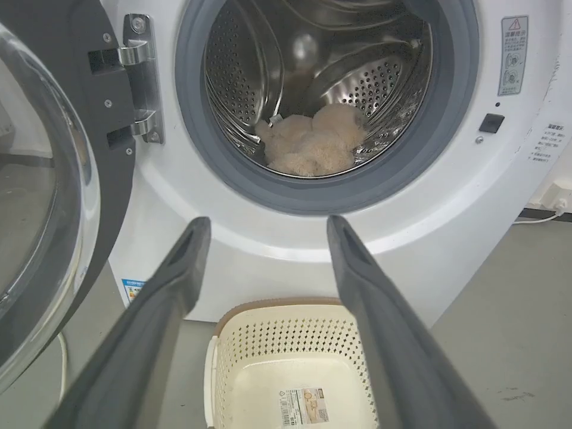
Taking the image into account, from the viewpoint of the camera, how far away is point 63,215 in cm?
24.0

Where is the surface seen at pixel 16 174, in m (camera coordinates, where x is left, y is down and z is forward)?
(0.219, -0.032, 0.221)

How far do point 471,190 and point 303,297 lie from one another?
12.05 inches

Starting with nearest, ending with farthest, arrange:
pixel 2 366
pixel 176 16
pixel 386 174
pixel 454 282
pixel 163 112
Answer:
pixel 2 366, pixel 176 16, pixel 163 112, pixel 386 174, pixel 454 282

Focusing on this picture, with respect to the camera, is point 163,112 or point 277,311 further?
point 277,311

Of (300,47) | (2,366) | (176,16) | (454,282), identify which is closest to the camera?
(2,366)

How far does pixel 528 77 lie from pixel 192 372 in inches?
26.26

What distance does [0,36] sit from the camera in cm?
13.8

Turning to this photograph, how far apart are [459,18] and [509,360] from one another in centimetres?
69.7

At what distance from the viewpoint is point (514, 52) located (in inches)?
11.86

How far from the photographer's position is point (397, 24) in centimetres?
60.4

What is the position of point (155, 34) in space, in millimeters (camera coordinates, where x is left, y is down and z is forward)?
(139, -190, 293)

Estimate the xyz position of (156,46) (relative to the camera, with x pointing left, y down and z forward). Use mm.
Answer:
(141, -181, 301)

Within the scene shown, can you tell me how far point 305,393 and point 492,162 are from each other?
477mm

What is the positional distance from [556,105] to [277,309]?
46.3cm

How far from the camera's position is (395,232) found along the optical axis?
1.475 ft

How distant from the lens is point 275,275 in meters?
0.490

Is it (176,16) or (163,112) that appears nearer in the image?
(176,16)

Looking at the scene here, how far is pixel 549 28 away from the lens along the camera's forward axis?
280mm

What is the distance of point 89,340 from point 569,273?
4.213 ft

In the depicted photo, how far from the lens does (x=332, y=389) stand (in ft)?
1.778

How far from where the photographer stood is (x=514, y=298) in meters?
0.776

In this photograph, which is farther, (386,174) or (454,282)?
(454,282)
